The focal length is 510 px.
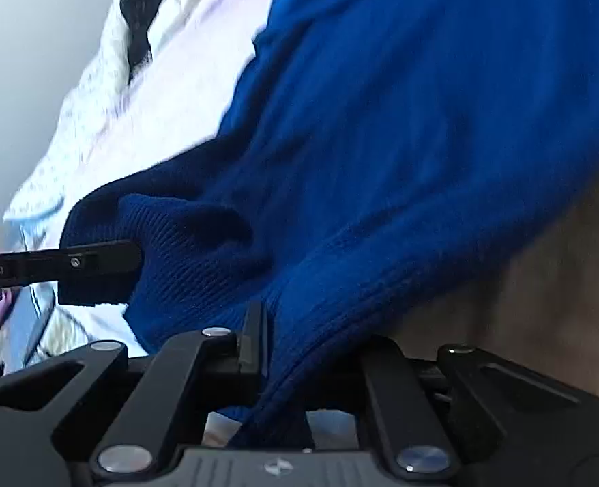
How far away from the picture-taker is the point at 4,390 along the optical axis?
70 mm

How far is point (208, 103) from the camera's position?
22.07 inches

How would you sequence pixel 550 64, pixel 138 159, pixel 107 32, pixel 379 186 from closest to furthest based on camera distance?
pixel 550 64 → pixel 379 186 → pixel 138 159 → pixel 107 32

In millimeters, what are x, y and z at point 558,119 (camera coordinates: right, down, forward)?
(108, -49, 188)

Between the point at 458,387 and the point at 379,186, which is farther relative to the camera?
the point at 379,186

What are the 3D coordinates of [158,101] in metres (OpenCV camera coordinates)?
(-0.215, -0.215, 0.734)

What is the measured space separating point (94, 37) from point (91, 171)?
67.57 inches

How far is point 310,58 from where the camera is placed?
1.351ft

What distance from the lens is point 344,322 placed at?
9.7 cm

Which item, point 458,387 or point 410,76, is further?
point 410,76

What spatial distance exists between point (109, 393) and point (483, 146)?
19.7 centimetres

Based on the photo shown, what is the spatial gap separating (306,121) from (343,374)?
280 millimetres

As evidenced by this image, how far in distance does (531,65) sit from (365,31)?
176 millimetres

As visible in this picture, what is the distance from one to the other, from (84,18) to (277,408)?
8.481ft

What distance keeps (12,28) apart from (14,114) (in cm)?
42.5

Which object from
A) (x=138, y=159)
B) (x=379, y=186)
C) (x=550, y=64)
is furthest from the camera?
(x=138, y=159)

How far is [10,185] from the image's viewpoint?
7.164ft

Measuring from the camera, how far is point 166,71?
810mm

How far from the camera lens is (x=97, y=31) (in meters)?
2.217

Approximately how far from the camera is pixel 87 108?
1282 mm

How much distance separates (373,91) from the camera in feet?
1.022

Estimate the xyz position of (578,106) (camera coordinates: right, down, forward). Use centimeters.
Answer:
(11.7, -5.4, 18.3)

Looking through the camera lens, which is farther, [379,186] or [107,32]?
[107,32]
